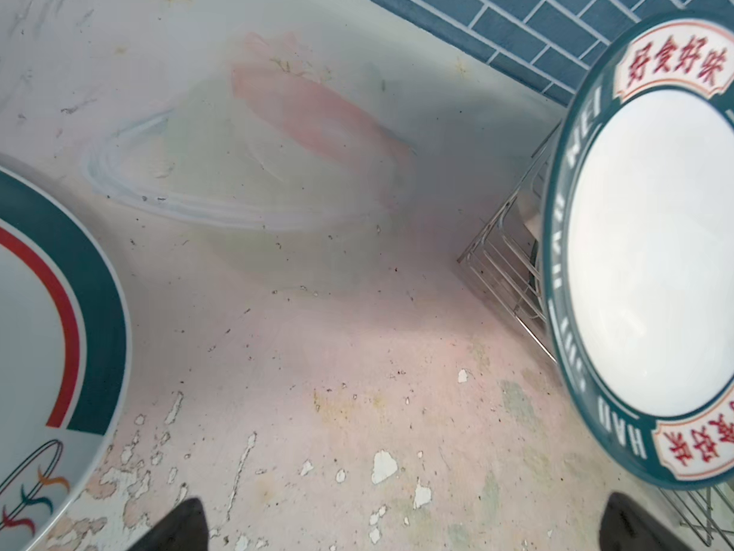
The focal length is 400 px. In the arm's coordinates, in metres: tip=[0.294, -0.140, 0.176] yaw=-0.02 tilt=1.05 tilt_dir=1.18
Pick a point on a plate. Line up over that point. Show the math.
Plate: at (682, 200)
Spot straight below the gripper: (228, 510)
Gap right in the image ≈ 0.150 m
Gap up in the image ≈ 0.126 m
Image right, in the arm's axes = (cos(yaw), sin(yaw)) = (cos(-0.02), sin(-0.02)) = (1.000, -0.020)
Image up, in the arm's axes = (-sin(yaw), cos(yaw)) = (0.020, 1.000)
Move = gap right × image right + gap up × image up = 0.150 × (1.000, -0.020) + 0.126 × (0.020, 1.000) = (0.153, 0.123) m
Goal = tip + move = (0.294, -0.140) + (0.153, 0.123) = (0.447, -0.017) m
Distance to move = √(0.153² + 0.123²) = 0.196 m
Lined up before moving (within 0.02 m)? 0.196 ≥ 0.02, so no
